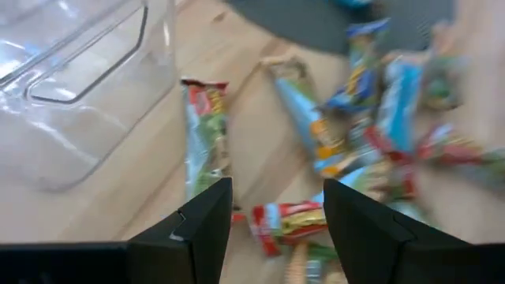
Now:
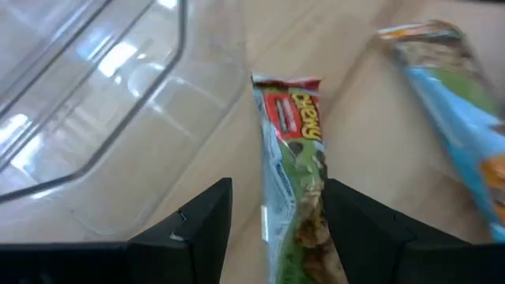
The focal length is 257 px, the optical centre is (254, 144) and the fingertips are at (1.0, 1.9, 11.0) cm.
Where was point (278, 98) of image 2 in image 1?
[198, 91]
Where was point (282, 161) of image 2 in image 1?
[199, 126]
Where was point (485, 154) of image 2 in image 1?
[310, 122]
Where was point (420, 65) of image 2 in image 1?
[281, 78]
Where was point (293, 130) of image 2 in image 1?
[207, 110]
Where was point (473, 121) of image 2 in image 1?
[305, 106]
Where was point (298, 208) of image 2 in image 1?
[209, 154]
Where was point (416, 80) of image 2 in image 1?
[279, 87]
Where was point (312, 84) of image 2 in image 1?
[220, 85]
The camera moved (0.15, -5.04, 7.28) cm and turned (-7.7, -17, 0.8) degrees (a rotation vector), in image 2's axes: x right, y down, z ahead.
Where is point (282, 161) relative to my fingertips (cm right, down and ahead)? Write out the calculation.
In image 1: (199, 126)
Lens distortion: small
Corrected for the turn = (199, 126) rotated by (7.7, 17, -0.8) degrees = (275, 91)
Disparity in y = 91 - 161 = -70 px
Pixels from centre = 91 - 144 = -53 px
Depth = (focal length * move down - pixels from centre * move ahead) / disparity = (257 * (-5.04) - (-53) * 7.28) / (-70) = (-1295.28 - (-385.84)) / (-70) = -909.44 / (-70) = 13.0 cm
Right of the camera = (x - centre x) * depth / focal length = (282 - 254) * 13.0 / 257 = 1.4 cm
Down from the camera = (y - centre y) * depth / focal length = (161 - 144) * 13.0 / 257 = 0.9 cm
From the fingertips = (right, down, depth) - fingertips = (1.4, 0.9, 13.0) - (1.0, 1.9, 11.0) = (0.4, -1.0, 2.0) cm
Between the fingers? no
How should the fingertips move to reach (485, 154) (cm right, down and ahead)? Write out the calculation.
In image 1: (310, 122)
Lens distortion: small
Corrected for the turn = (310, 122) rotated by (7.7, 17, -0.8) degrees = (400, 80)
Disparity in x = 400 - 485 = -85 px
Pixels from centre = 400 - 254 = 146 px
Depth = (focal length * move right - pixels from centre * move ahead) / disparity = (257 * 0.15 - 146 * 7.28) / (-85) = (38.55 - 1062.88) / (-85) = -1024.33 / (-85) = 12.1 cm
Right of the camera ~ 11.1 cm
Down from the camera ~ 0.5 cm
From the fingertips = (right, down, depth) - fingertips = (11.1, 0.5, 12.1) - (1.0, 1.9, 11.0) = (10.1, -1.4, 1.1) cm
Between the fingers? no
